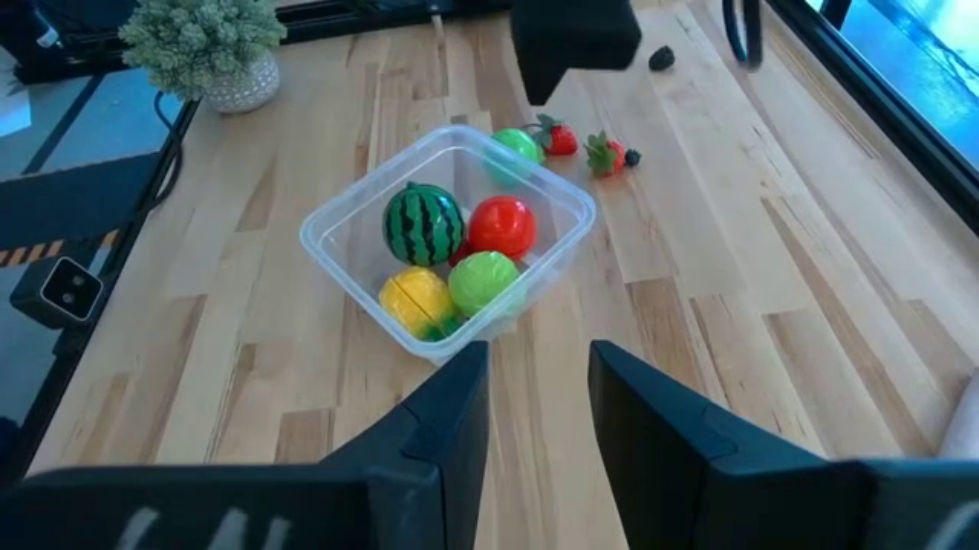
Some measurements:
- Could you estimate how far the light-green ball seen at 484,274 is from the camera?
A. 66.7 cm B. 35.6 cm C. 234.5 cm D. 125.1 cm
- B. 35.6 cm
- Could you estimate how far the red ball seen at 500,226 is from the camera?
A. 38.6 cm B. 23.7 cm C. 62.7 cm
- A. 38.6 cm
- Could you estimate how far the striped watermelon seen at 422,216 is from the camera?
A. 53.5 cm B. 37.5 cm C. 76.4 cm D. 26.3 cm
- B. 37.5 cm
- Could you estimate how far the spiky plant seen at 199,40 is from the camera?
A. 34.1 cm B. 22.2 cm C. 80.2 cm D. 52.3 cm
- D. 52.3 cm
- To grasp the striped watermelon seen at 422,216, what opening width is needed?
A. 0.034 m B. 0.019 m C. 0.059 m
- C. 0.059 m
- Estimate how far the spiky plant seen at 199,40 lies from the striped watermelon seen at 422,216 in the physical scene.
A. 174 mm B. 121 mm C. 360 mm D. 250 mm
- C. 360 mm
